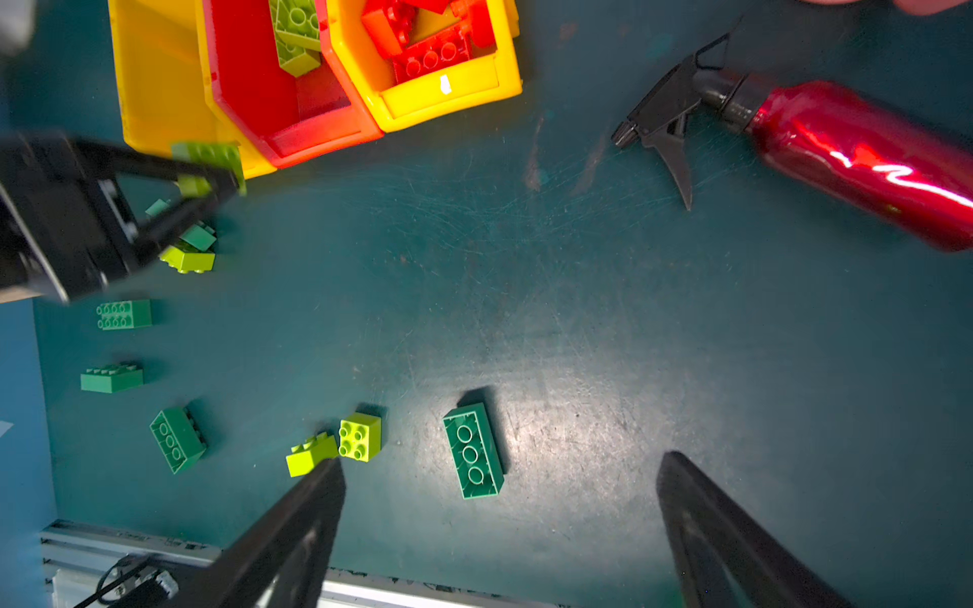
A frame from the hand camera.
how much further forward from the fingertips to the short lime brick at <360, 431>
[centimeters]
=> 15.8
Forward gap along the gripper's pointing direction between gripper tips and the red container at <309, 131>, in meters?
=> 0.255
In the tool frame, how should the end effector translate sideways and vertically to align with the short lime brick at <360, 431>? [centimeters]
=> left 11.3, then down 16.6
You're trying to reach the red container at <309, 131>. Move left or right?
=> left
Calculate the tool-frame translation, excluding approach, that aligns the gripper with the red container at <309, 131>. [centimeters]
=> left 14.9, then up 6.3
